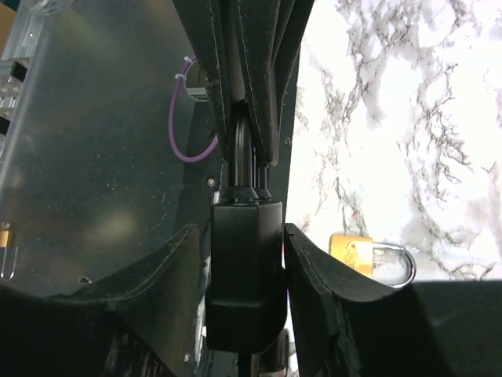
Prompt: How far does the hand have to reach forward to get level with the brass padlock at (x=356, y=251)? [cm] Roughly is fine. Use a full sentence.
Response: Along the tool axis, the brass padlock at (x=356, y=251) sits beyond the tool tip by 10 centimeters.

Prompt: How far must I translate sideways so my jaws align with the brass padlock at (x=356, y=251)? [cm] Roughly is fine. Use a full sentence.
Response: I need to move sideways to line up with the brass padlock at (x=356, y=251), and the move is 13 centimeters to the right.

